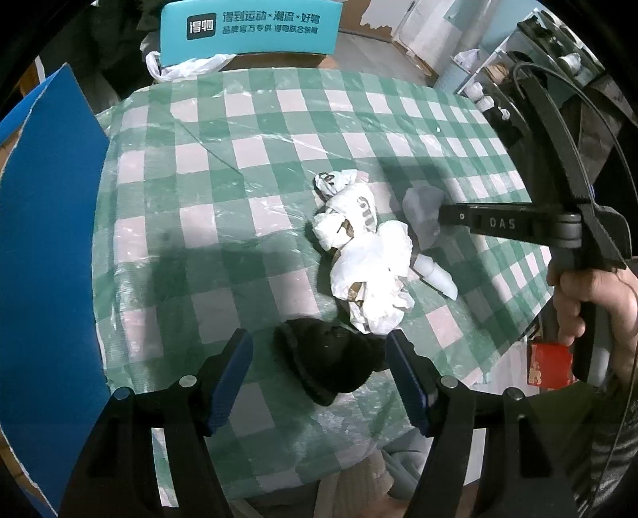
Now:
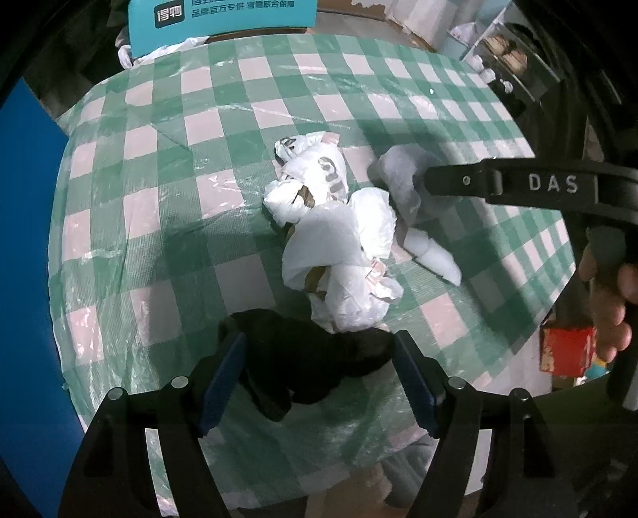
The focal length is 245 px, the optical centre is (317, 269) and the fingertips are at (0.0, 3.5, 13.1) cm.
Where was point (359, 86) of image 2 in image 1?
[379, 125]
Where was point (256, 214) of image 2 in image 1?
[301, 236]
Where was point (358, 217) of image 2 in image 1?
[384, 244]
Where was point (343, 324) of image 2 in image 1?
[374, 326]
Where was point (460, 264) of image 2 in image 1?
[457, 282]
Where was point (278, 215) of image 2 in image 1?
[325, 241]
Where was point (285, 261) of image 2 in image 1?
[334, 277]
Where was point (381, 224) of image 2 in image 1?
[402, 250]
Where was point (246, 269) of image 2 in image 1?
[295, 282]
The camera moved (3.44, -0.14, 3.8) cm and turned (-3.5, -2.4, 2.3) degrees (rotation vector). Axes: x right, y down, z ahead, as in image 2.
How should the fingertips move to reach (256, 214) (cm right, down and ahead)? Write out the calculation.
Match in image 1: (301, 236)
Lens distortion: small
Corrected for the turn = (301, 236) rotated by (3.5, 2.4, -2.3) degrees = (310, 221)
Disparity in x = 310 - 256 = 54 px
Pixels from centre = 310 - 317 = -7 px
Depth = (focal length * move right - pixels from centre * move ahead) / disparity = (245 * 3.44 - (-7) * 3.8) / 54 = (842.8 - (-26.6)) / 54 = 869.4 / 54 = 16.1 cm
Right of the camera: about -4.2 cm
Down from the camera: about -3.8 cm
Offset = (right, down, depth) - fingertips = (-4.2, -3.8, 16.1) - (0.0, 3.5, 13.1) = (-4.2, -7.3, 3.0) cm
Between the fingers? no
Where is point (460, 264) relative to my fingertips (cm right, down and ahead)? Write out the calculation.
Match in image 1: (457, 282)
Lens distortion: too large to triangulate
Estimated depth: about 17.7 cm
Right of the camera: about 11.8 cm
Down from the camera: about -0.4 cm
Offset = (right, down, depth) - fingertips = (11.8, -0.4, 17.7) - (0.0, 3.5, 13.1) = (11.8, -3.9, 4.6) cm
Between the fingers? no
